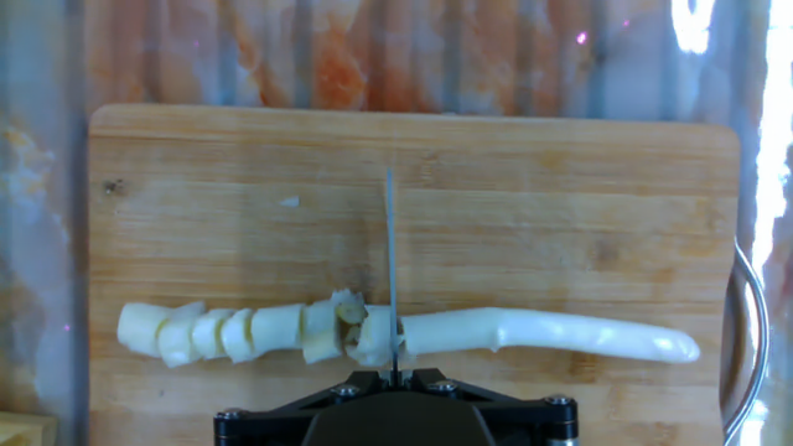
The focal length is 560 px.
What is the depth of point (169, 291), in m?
0.29
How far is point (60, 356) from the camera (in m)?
0.31
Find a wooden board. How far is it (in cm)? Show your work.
Position in the image: (565, 216)
Edges: (91, 275), (726, 275)
Size in the image = 726 - 91 = 635 px
Actual size ≈ 33.2 cm
Distance = focal length × actual size / size in the image = 560 × 33.2 / 635 = 29.3 cm
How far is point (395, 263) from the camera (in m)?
0.29
